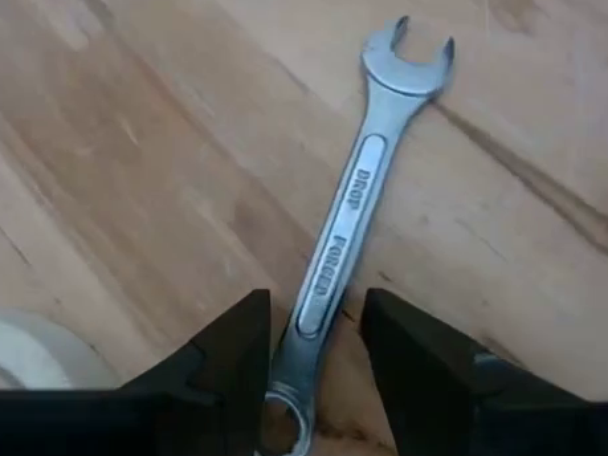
Between the silver wrench at (x=356, y=247) and the spot at (x=156, y=361), the distance is 2.0 inches.
Between the spot at (x=188, y=40) and the spot at (x=239, y=248), the distance is 2.1 inches.
Between the spot at (x=100, y=322) and the spot at (x=578, y=369), the distance is 4.0 inches.
Between the spot at (x=142, y=129) and the spot at (x=322, y=190), the distance is 1.8 inches.
Judging by eye, the silver wrench at (x=356, y=247) is 3.7 inches from the camera.
Relative to the camera, the spot at (x=100, y=322) sits at a depth of 3.7 inches.
In camera coordinates, the spot at (x=188, y=40) has a depth of 4.1 inches.
